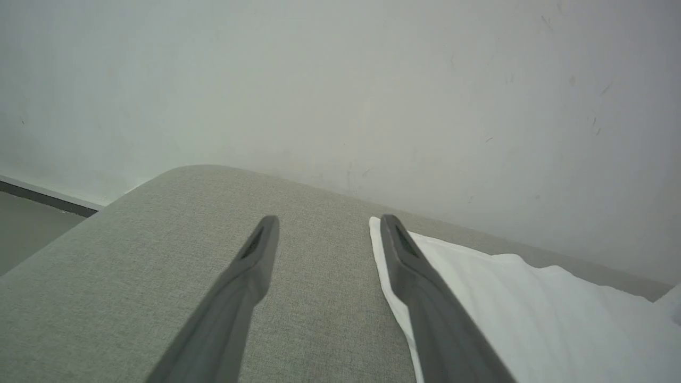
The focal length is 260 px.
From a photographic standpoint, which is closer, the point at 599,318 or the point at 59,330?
the point at 59,330

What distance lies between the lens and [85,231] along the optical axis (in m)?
0.270

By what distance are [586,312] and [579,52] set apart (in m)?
0.395

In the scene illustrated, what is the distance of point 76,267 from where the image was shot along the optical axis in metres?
0.226

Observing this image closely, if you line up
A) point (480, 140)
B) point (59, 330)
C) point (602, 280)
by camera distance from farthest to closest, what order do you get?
point (480, 140)
point (602, 280)
point (59, 330)

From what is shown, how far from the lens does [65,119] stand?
0.614m

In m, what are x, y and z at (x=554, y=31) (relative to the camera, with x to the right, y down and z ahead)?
(0.341, -0.246, 0.397)

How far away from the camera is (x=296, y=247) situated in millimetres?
291

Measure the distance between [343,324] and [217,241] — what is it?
6.15 inches

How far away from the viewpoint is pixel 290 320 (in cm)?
21.4

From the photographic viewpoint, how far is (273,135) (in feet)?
1.826

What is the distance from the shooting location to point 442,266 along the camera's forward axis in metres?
0.306

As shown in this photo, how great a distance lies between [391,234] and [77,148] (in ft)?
2.944

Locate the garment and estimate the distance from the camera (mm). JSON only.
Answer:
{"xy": [532, 308], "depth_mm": 274}

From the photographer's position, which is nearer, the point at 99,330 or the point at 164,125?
the point at 99,330

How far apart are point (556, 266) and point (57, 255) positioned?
58.0cm

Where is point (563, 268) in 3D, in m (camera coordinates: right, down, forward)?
(0.334, 0.122, 0.379)

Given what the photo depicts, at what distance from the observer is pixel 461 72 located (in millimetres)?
446
